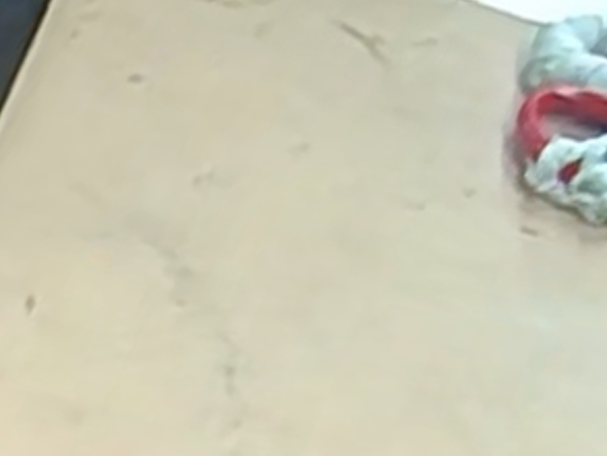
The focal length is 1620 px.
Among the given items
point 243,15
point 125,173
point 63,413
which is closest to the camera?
point 63,413

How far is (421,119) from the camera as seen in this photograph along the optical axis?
23.96 inches

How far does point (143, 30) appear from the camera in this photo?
641 mm

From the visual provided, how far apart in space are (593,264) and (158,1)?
0.215m

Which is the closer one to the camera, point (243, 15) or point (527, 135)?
point (527, 135)

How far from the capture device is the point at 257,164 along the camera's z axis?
1.900 ft

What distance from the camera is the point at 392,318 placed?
523 mm

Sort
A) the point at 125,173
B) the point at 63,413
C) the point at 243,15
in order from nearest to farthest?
the point at 63,413, the point at 125,173, the point at 243,15

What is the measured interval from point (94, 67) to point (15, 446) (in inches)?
7.66

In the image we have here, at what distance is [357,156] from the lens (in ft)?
1.922

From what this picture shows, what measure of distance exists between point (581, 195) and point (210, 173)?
0.130 m

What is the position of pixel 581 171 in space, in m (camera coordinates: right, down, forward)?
(0.097, -0.020, 0.561)

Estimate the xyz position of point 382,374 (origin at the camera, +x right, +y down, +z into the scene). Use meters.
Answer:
(0.024, 0.045, 0.501)

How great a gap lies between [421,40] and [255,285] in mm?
169

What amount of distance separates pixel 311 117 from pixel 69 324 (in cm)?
13.6

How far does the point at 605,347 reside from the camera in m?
0.516

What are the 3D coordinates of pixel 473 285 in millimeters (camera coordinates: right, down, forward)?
(57, 19, 540)

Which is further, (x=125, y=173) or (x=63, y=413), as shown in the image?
(x=125, y=173)

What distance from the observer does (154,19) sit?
2.127 ft

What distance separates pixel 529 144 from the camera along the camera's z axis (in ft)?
1.935

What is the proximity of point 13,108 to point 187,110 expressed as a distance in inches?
2.43

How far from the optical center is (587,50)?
24.21 inches
